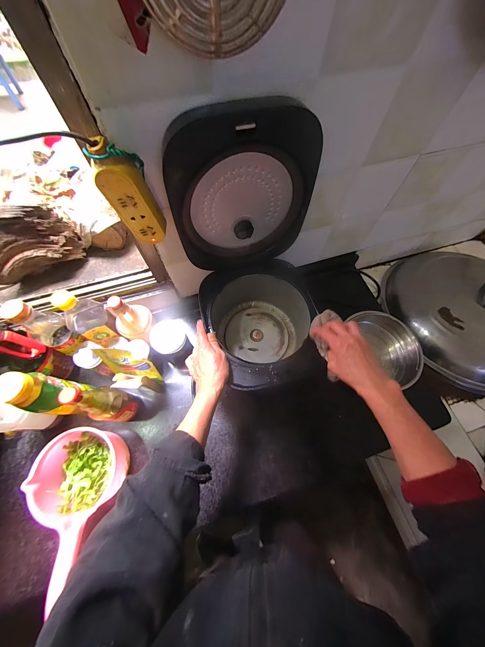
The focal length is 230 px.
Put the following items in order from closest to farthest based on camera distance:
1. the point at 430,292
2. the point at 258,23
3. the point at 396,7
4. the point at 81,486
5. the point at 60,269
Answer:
the point at 258,23
the point at 396,7
the point at 81,486
the point at 60,269
the point at 430,292

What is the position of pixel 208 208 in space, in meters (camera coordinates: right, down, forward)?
(-0.061, -0.209, 0.422)

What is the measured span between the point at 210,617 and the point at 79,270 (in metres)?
0.750

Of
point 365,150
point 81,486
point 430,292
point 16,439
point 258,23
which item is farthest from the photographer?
point 430,292

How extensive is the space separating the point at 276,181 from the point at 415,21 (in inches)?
9.41

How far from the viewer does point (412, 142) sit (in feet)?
1.520

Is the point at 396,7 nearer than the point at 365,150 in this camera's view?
Yes

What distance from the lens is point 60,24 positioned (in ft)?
0.729

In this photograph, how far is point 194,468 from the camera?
0.317 m

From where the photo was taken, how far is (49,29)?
23.3 cm

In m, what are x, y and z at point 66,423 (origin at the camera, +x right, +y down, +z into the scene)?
(-0.447, 0.254, 0.590)

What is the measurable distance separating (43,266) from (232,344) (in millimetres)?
548

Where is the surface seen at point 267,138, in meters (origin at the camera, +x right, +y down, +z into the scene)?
(0.036, -0.270, 0.340)

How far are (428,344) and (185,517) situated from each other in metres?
0.756

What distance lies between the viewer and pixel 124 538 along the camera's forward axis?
251 mm

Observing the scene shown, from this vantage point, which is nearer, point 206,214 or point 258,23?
point 258,23

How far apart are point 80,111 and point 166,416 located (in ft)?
1.944

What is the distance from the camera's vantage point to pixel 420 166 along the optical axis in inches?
20.77

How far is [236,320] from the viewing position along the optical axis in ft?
2.145

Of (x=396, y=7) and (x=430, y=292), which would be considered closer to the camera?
(x=396, y=7)

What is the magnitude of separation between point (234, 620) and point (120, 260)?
73.0cm

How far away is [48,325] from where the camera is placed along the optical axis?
0.500 meters

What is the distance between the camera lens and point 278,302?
98.7 centimetres
